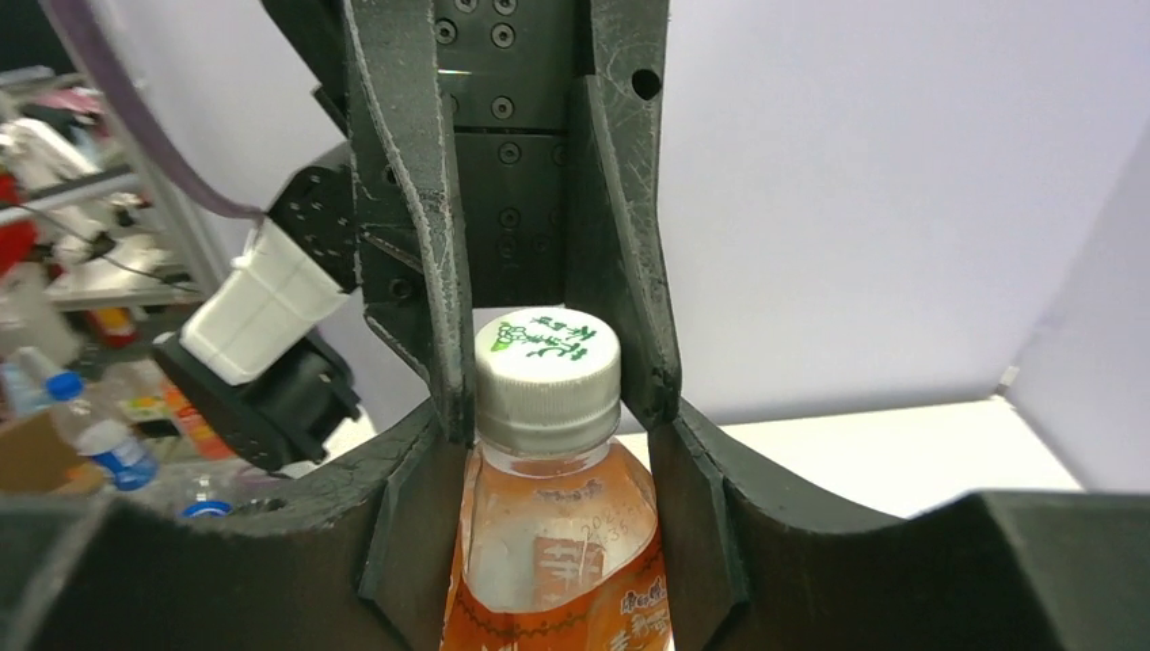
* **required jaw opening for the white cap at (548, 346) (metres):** 0.027
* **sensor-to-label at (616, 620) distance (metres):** 0.112
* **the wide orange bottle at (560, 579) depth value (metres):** 0.110
